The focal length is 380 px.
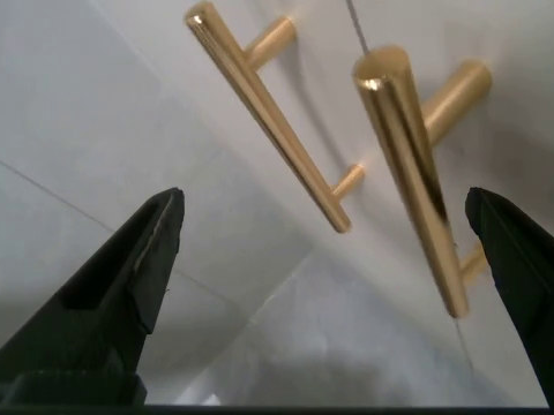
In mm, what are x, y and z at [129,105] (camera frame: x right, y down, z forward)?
(-197, -138, 519)

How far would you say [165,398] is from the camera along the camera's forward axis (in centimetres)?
88.8

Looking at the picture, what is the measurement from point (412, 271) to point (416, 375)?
16.66 inches

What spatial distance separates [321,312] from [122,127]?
531mm

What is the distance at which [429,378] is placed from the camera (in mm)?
644

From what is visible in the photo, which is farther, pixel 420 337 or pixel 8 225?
pixel 420 337

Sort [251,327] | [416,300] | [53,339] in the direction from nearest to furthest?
[53,339]
[416,300]
[251,327]

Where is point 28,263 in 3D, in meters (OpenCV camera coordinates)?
(-0.355, 0.080, 0.558)

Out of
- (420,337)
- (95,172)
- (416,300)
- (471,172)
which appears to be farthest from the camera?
(420,337)

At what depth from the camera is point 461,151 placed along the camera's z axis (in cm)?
13.8

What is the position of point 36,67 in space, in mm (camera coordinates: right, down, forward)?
(-275, -161, 445)

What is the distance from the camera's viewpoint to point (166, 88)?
53.2cm

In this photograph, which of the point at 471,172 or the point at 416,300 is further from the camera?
the point at 416,300

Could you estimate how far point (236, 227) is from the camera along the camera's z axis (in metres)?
0.729

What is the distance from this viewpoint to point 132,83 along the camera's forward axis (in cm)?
50.6

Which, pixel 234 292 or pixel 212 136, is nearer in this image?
pixel 212 136

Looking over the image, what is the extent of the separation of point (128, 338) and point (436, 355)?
0.703 meters

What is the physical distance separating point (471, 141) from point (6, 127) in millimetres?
515

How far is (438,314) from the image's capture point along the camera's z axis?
391 mm

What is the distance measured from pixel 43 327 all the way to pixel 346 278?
780mm

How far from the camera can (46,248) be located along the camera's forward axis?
56.0 centimetres

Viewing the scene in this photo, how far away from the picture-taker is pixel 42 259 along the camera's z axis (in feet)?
1.858

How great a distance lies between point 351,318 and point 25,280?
1.866ft
